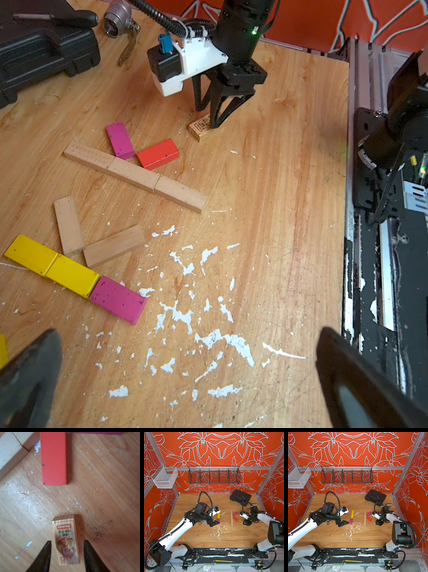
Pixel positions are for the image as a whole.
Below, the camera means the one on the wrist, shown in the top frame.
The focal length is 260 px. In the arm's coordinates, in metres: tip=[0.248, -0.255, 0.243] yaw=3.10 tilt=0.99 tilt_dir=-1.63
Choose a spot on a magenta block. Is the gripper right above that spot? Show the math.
Magenta block: at (117, 299)
Going straight down, the gripper lands at: (183, 348)
Error right in the image ≈ -0.077 m
Error up in the image ≈ 0.046 m
Image right, in the arm's axes = (cos(yaw), sin(yaw)) = (cos(3.10), sin(3.10)) = (-0.999, 0.042)
Image up, in the arm's axes = (-sin(yaw), cos(yaw)) = (-0.042, -0.999)
Move = error right * image right + error up * image up = -0.077 * (-0.999, 0.042) + 0.046 * (-0.042, -0.999) = (0.075, -0.049) m
New position = tip + move = (0.248, -0.255) + (0.075, -0.049) = (0.323, -0.304) m
Length of the move = sqrt(0.075^2 + (-0.049)^2) = 0.090 m
Lined up (within 0.02 m)? 0.090 >= 0.02, so no
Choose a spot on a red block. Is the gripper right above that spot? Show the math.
Red block: at (158, 153)
Going straight down, the gripper lands at: (183, 348)
Error right in the image ≈ -0.041 m
Error up in the image ≈ 0.245 m
Image right, in the arm's axes = (cos(yaw), sin(yaw)) = (cos(3.10), sin(3.10)) = (-0.999, 0.042)
Image up, in the arm's axes = (-sin(yaw), cos(yaw)) = (-0.042, -0.999)
Move = error right * image right + error up * image up = -0.041 * (-0.999, 0.042) + 0.245 * (-0.042, -0.999) = (0.031, -0.246) m
New position = tip + move = (0.248, -0.255) + (0.031, -0.246) = (0.279, -0.501) m
Length of the move = sqrt(0.031^2 + (-0.246)^2) = 0.248 m
Lined up (within 0.02 m)? 0.248 >= 0.02, so no
